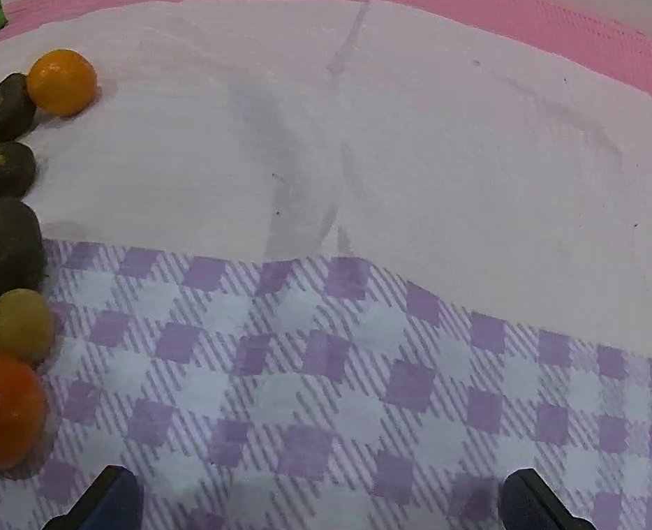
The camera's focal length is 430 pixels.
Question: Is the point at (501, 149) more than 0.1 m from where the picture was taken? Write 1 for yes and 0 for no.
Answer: 1

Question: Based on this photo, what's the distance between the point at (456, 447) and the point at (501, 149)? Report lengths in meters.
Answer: approx 0.136 m

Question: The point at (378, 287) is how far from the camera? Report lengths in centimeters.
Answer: Roughly 12.3 cm.

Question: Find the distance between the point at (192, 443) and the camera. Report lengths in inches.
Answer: About 4.3 in.

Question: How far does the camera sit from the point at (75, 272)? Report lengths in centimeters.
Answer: The camera is 14.0 cm from the point at (75, 272).

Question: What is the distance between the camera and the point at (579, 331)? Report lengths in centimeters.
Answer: About 13.2 cm from the camera.

